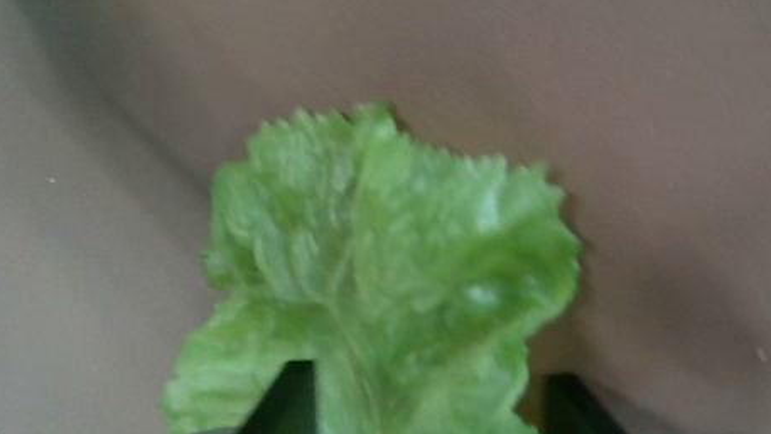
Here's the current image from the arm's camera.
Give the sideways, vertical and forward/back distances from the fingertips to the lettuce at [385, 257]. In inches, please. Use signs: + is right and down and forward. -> [-0.4, -1.7, -0.9]
